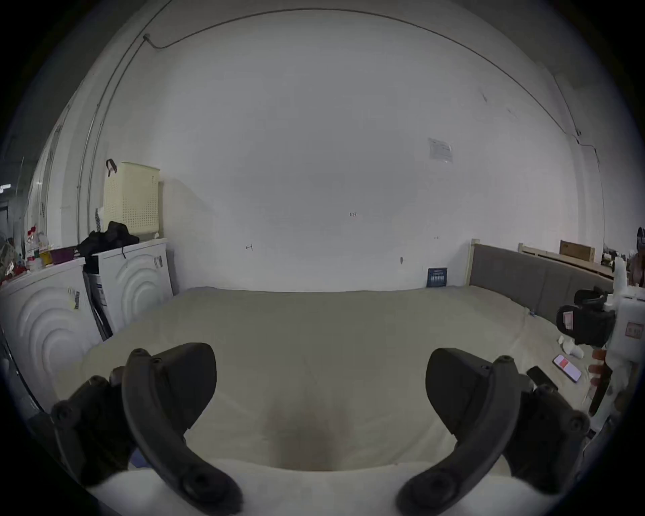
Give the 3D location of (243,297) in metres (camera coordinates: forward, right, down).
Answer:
(1.013, -0.450, 0.223)

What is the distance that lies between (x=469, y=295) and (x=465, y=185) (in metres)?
0.829

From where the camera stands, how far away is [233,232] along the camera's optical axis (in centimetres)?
112.6

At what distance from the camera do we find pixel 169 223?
3.572 ft

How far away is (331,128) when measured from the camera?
1.021 metres

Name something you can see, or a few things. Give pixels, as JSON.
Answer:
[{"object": "phone", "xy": [566, 367]}, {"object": "cream basket", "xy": [131, 197]}]

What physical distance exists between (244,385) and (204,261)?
1.019 m

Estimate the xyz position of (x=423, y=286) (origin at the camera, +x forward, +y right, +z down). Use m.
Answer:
(1.243, 0.727, 0.199)

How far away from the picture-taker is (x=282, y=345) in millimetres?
598

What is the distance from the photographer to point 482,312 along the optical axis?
70.9cm

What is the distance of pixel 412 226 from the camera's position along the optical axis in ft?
3.818

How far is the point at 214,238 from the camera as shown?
3.698 feet

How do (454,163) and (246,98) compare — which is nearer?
(246,98)

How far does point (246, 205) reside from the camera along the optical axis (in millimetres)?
1097

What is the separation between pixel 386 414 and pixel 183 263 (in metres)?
1.460

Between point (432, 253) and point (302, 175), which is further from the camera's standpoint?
point (432, 253)

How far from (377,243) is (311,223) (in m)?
0.430
